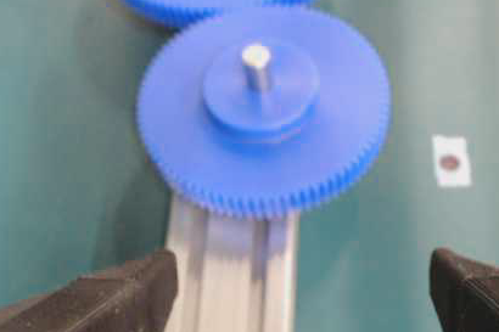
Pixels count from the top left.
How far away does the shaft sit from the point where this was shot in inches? 13.7
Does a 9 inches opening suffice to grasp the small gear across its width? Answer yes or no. yes
